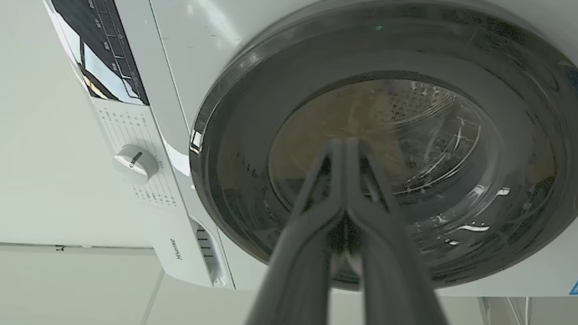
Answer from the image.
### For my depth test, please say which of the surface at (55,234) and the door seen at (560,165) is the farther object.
The surface at (55,234).

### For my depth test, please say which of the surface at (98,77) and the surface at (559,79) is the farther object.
The surface at (98,77).

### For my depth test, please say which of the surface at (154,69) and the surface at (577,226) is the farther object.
The surface at (577,226).

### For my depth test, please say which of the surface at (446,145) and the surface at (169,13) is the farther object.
The surface at (446,145).

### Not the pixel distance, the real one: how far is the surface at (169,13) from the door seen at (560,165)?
Roughly 45.3 centimetres.

